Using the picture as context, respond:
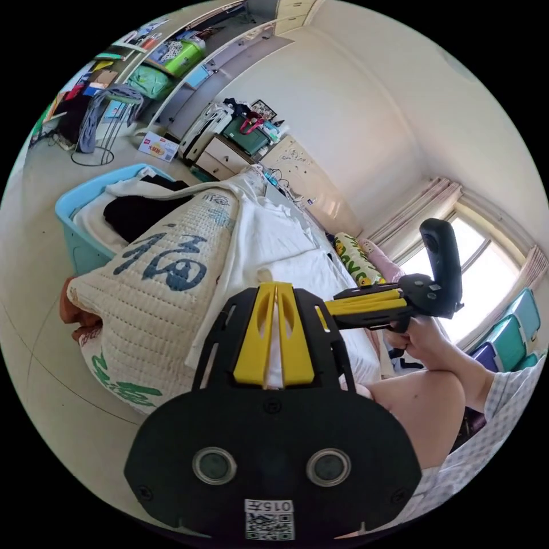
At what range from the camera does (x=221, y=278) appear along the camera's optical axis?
16.0 centimetres

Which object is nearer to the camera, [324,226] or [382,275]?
[382,275]

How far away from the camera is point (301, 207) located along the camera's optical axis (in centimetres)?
187.9

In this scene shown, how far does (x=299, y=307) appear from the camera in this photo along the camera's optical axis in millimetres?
98

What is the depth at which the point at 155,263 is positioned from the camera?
12.8cm

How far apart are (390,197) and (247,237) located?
3.111m

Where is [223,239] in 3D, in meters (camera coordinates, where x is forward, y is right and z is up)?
(0.224, -0.077, 0.059)

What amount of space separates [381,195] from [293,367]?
313.2 centimetres

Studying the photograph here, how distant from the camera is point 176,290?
0.125 metres

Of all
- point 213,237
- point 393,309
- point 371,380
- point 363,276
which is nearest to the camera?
point 393,309

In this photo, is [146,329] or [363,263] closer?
[146,329]

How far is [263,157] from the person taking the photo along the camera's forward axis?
1707mm

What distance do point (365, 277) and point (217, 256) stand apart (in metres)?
1.568

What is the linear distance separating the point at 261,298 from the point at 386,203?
3207 mm

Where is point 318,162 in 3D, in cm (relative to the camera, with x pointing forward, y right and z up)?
(185.5, 60.4, 164.7)

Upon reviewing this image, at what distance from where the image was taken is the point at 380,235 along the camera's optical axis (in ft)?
6.949

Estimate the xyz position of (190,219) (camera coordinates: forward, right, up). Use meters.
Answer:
(0.211, -0.128, 0.091)

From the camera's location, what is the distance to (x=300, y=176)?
1.934 meters

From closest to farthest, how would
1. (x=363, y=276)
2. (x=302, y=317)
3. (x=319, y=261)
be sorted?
(x=302, y=317) → (x=319, y=261) → (x=363, y=276)

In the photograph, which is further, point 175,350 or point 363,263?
point 363,263

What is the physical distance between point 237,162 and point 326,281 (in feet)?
5.299

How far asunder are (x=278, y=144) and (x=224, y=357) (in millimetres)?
2382

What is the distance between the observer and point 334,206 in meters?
2.270
